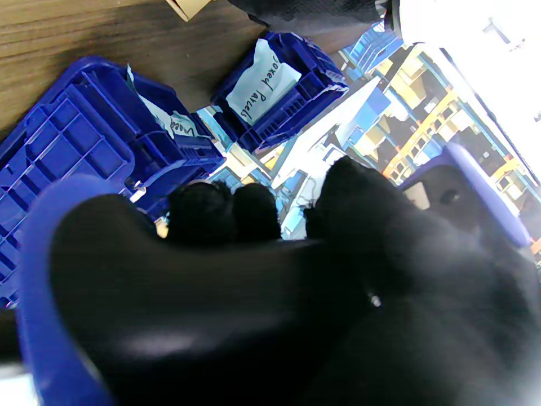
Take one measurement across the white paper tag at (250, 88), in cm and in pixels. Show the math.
Actual size ≈ 12.2 cm
Opposite edges: (231, 108), (278, 60)
Size in pixels = √((278 − 231)² + (108 − 60)²) = 67 px
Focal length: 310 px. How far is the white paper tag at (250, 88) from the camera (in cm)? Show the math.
Distance from the camera = focal length × actual size ÷ size in pixels = 310 × 12.2 ÷ 67 = 56.4 cm
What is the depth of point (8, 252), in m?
0.315
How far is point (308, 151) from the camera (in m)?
0.856
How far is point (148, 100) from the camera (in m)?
0.390
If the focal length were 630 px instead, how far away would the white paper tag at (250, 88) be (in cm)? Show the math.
Distance from the camera = focal length × actual size ÷ size in pixels = 630 × 12.2 ÷ 67 = 114.7 cm
